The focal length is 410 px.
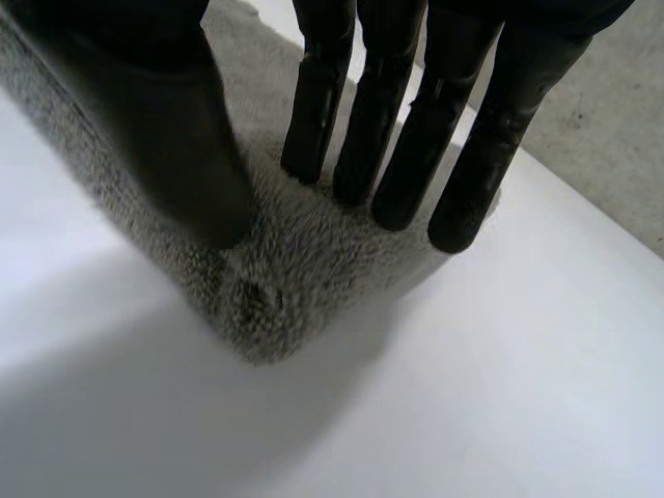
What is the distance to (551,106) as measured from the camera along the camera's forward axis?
1.873 feet

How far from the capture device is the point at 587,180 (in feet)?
1.867

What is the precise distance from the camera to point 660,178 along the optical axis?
523 millimetres

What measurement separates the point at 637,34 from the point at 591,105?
0.088 m

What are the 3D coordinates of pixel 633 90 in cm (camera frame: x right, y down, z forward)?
(38.8, -19.7, 51.5)

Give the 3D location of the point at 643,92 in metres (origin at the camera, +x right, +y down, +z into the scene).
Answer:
(0.397, -0.193, 0.510)

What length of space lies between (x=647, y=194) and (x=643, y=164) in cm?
4.0

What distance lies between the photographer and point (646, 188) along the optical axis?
53.3 centimetres

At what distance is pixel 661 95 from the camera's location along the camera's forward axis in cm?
50.2

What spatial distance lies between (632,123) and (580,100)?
2.76 inches

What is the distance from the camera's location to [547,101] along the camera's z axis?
0.572m

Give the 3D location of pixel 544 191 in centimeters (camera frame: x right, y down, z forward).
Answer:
(26.7, -6.7, 50.3)

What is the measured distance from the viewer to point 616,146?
541mm

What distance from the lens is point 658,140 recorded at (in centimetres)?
51.4

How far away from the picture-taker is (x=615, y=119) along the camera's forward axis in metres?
0.533

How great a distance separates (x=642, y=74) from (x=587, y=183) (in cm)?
14.4
